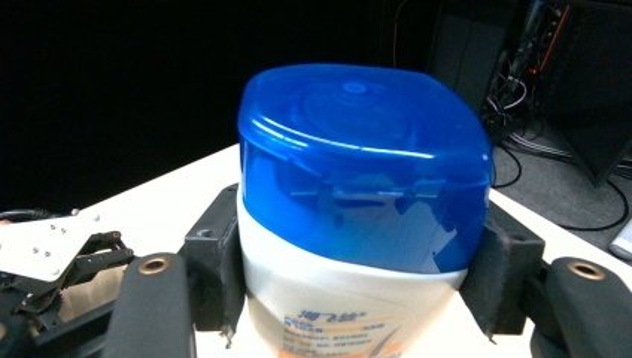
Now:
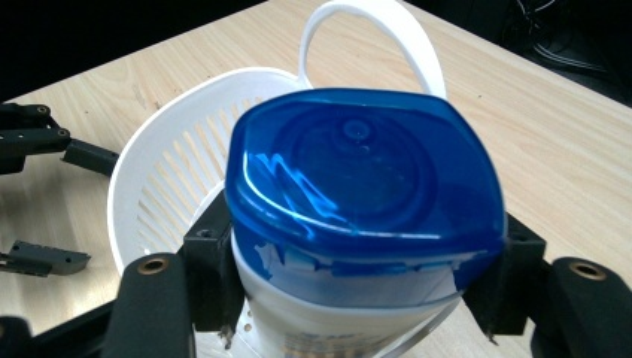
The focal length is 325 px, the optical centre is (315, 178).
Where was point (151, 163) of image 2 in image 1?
hidden
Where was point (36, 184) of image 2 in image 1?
[97, 289]
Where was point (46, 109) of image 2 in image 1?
[119, 234]
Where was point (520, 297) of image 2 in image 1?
on the gripper
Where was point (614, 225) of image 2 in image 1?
hidden
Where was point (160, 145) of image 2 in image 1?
hidden
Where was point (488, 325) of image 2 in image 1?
on the gripper
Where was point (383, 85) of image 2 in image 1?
hidden
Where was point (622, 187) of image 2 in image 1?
hidden
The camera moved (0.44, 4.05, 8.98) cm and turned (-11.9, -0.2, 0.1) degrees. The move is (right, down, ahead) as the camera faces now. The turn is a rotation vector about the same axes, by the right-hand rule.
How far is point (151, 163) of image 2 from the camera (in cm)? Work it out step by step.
Match in image 1: hidden, so can't triangulate
Depth by eye ~ 16.3 cm
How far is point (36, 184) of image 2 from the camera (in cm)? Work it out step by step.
Match in image 1: (97, 289)
Lens distortion: small
Corrected for the turn = (97, 289) rotated by (11.9, 0.2, -0.1) degrees = (109, 218)
Disparity in x = 109 - 36 = 73 px
Pixels from centre = 109 - 315 = -206 px
Depth = (focal length * move right - pixels from centre * move ahead) / disparity = (325 * 0.44 - (-206) * 8.98) / 73 = (143 - (-1849.88)) / 73 = 1992.88 / 73 = 27.3 cm
